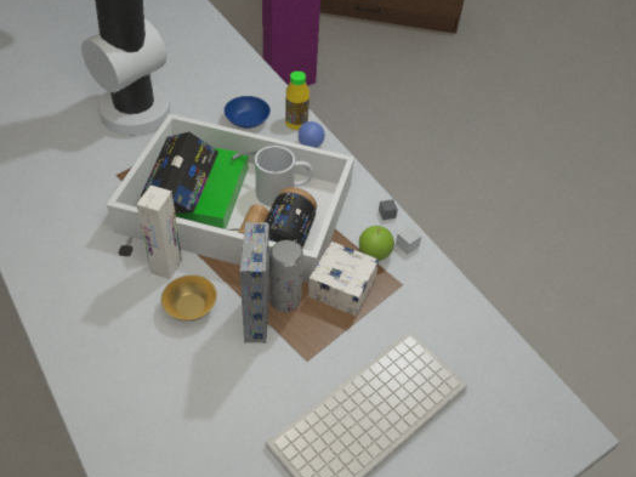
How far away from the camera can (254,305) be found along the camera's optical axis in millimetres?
1057

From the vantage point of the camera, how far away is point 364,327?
3.841 feet

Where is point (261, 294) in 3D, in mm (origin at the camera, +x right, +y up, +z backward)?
(-83, -83, -1036)

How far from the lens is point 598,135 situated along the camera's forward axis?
8.920 feet

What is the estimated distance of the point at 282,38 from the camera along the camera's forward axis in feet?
8.442

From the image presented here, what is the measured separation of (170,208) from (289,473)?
44.8 centimetres

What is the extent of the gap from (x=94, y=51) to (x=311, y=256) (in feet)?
1.928

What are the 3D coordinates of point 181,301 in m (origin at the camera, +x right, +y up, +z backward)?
(-0.229, -0.106, -1.183)

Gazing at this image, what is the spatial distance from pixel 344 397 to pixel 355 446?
0.078m

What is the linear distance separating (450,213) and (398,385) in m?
1.400

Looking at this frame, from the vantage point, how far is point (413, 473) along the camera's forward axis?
1.012 m

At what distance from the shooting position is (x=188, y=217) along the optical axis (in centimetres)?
126.6

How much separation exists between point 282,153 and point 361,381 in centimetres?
46.9

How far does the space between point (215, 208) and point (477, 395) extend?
1.833 ft

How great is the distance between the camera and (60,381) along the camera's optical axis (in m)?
1.084

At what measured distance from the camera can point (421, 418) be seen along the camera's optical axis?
105.3cm

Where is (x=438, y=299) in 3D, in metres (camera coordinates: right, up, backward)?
(0.213, -0.107, -1.215)

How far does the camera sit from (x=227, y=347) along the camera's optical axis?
1.134 m
